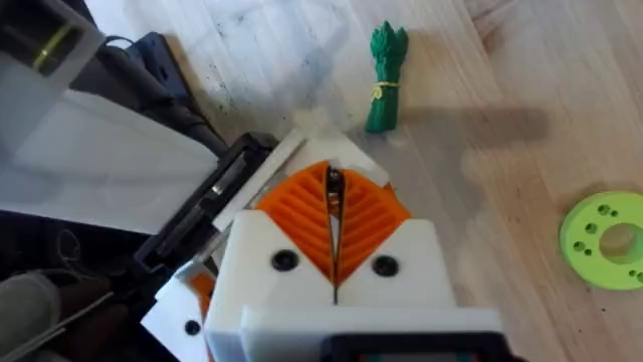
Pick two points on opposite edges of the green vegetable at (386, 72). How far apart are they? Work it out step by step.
True size: about 9.8 cm
Edge pixels: (383, 131), (390, 24)
Size in the image = sqrt((390 - 383)^2 + (131 - 24)^2) = 107 px
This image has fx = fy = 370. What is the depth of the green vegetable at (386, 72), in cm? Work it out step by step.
Distance from the camera = focal length * true size / size in the image = 370 * 9.8 / 107 = 33.9 cm
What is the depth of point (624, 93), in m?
0.32
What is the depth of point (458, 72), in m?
0.35
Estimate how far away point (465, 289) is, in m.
0.37
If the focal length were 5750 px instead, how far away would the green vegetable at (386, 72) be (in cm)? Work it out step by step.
Distance from the camera = focal length * true size / size in the image = 5750 * 9.8 / 107 = 526.6 cm
